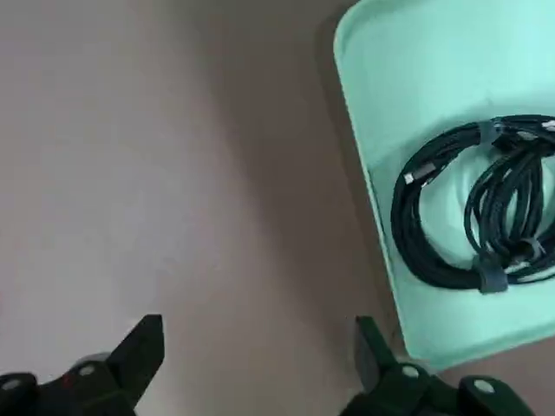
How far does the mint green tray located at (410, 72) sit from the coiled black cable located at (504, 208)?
Around 6.3 inches
